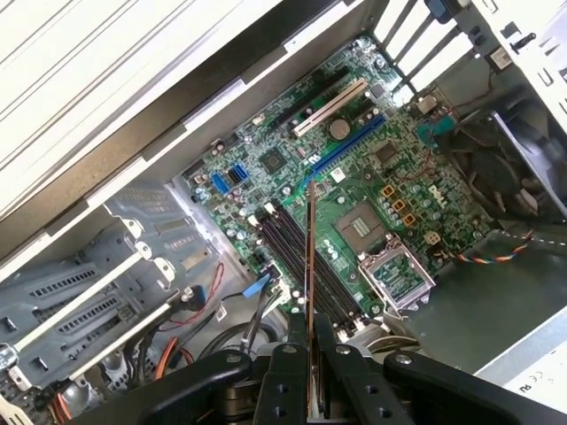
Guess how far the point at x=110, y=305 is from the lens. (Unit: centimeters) 35.3 cm
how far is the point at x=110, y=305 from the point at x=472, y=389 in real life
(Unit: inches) 13.8 in
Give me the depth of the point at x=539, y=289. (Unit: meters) 0.258 m
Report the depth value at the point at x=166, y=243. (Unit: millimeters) 267 mm
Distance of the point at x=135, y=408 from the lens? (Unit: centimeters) 8.1 cm
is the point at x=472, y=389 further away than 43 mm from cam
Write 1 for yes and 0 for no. 1
